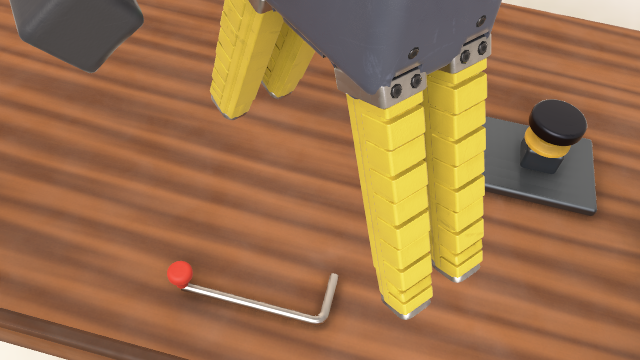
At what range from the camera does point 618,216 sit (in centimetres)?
57.0

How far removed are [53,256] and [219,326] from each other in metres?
0.159

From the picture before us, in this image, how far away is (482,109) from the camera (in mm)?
208

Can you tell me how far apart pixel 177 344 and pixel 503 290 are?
28.0 cm

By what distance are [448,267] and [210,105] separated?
42.9 centimetres

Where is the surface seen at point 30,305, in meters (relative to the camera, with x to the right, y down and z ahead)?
(-0.233, 0.101, 0.467)

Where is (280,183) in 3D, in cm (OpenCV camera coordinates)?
(-3.8, 0.3, 56.4)

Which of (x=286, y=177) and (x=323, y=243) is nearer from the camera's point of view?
(x=323, y=243)

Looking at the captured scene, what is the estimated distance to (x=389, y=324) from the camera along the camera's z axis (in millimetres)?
480

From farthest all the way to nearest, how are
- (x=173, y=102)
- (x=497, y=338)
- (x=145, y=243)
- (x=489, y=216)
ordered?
1. (x=173, y=102)
2. (x=489, y=216)
3. (x=145, y=243)
4. (x=497, y=338)

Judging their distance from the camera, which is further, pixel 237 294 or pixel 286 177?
pixel 286 177

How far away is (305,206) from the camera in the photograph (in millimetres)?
549

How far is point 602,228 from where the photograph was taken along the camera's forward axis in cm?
55.9

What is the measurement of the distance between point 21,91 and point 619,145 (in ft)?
2.121

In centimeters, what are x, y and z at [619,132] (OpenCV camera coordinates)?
(33.4, -5.3, 64.5)

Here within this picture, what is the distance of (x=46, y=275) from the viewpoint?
0.484m

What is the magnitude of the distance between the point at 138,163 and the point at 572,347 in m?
0.425

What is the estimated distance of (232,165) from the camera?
57.4cm

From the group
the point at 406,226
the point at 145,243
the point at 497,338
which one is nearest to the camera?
the point at 406,226

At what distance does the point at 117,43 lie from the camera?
0.157 m

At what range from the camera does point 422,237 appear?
0.220 metres

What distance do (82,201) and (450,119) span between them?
1.394ft

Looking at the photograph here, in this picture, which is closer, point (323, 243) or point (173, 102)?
point (323, 243)
